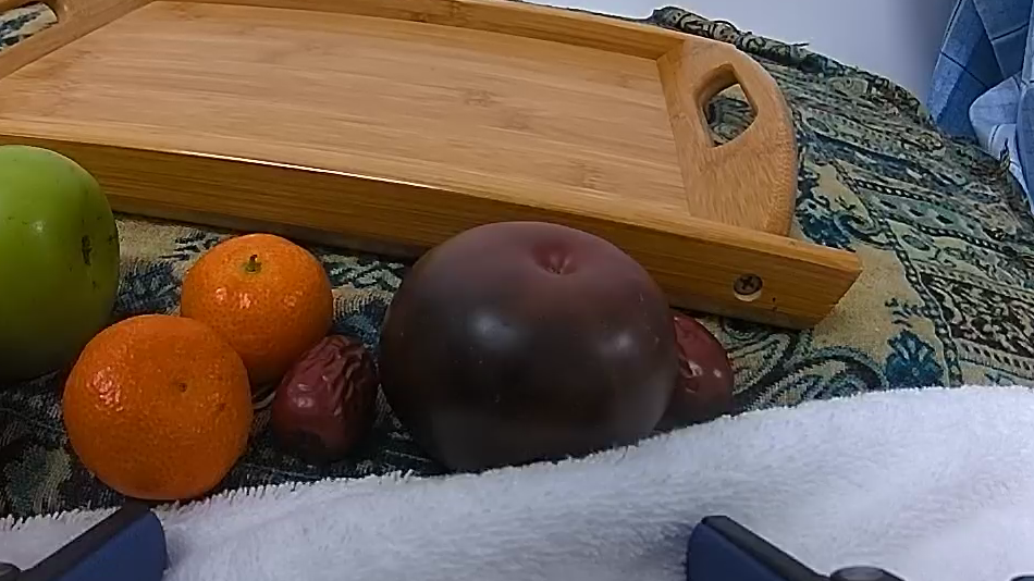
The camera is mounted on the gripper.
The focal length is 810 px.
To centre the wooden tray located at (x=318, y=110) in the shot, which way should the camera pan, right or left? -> left
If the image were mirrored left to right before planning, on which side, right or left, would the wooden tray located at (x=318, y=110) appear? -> right
